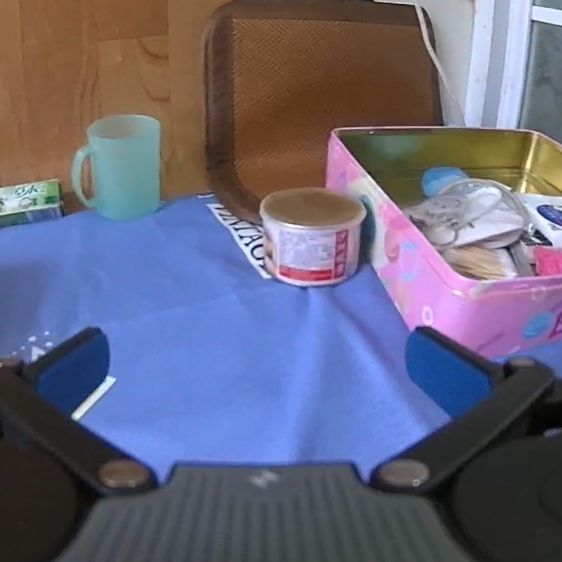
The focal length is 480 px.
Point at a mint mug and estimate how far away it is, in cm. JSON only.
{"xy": [123, 144], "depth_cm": 46.5}
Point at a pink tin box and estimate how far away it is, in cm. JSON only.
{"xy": [399, 245], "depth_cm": 34.4}
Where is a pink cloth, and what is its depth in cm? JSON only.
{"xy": [551, 262], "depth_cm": 33.2}
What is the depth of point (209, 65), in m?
0.550
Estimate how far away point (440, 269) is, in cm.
28.6
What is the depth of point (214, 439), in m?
0.245
